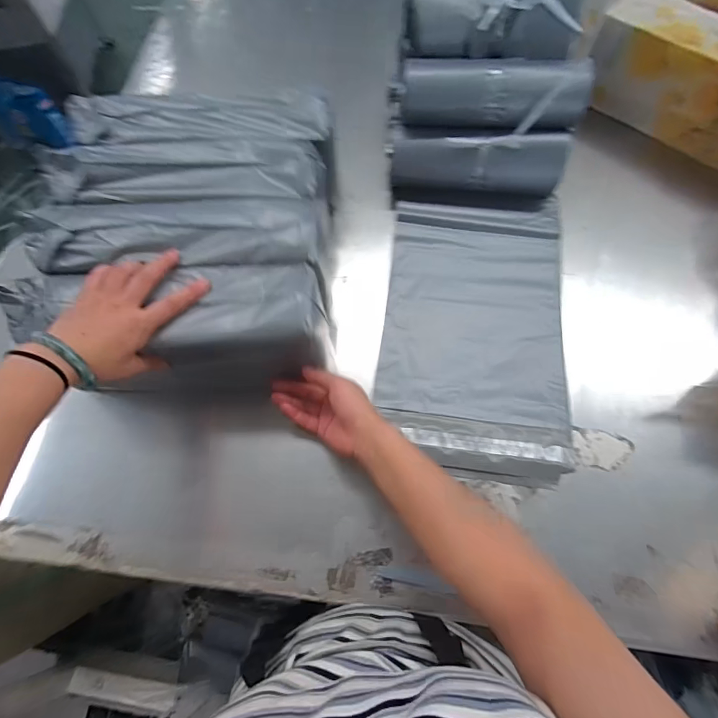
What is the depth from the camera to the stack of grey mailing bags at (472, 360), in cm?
55.8
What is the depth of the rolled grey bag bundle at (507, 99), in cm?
55.5
